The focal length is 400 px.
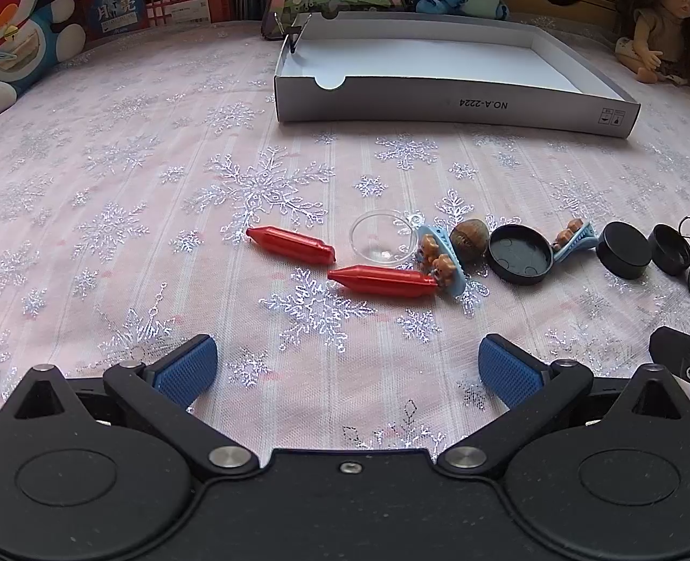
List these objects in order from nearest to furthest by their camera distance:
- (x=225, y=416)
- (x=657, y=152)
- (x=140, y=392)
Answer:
1. (x=140, y=392)
2. (x=225, y=416)
3. (x=657, y=152)

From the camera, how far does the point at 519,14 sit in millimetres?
472

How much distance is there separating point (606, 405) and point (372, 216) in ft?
0.501

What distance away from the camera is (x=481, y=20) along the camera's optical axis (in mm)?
397

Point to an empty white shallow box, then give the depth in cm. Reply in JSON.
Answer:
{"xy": [452, 105], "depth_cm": 26.0}

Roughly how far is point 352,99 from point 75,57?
1.556 feet

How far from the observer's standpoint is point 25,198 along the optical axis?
0.729 feet

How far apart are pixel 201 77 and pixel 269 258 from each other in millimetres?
258

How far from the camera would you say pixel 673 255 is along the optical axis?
0.600 ft

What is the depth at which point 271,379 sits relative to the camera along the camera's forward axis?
5.86 inches

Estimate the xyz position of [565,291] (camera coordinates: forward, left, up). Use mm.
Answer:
(174, -106, -7)

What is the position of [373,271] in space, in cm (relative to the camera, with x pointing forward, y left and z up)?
(17.1, -1.2, 0.4)

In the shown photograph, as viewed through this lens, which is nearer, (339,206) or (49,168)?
(339,206)

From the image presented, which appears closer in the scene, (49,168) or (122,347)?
(122,347)

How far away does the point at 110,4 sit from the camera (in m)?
0.430

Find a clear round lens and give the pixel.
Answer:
[382,242]

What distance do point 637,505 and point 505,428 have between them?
0.031m

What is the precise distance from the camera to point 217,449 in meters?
0.065

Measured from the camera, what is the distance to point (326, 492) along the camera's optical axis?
56 mm
